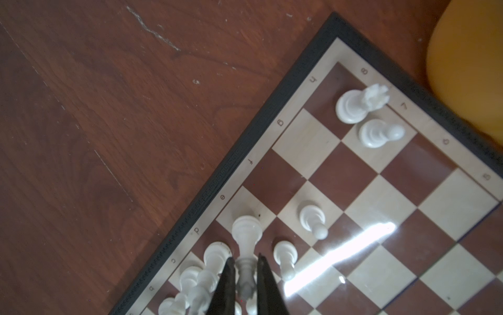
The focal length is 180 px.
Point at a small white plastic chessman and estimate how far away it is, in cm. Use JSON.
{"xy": [353, 115], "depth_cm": 10.6}
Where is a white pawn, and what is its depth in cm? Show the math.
Location: (311, 218)
Edges: (309, 205), (316, 238)
Apparent size = sqrt((316 - 309)**2 + (238 - 205)**2) = 34 px
Physical size ~ 2.1 cm
Distance from the camera = focal length * physical size / apparent size = 180 * 2.1 / 34 = 11.1 cm
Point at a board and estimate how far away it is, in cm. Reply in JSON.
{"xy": [427, 183], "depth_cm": 11.2}
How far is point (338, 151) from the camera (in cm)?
11.7
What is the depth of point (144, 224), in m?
0.158
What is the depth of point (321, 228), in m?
0.103
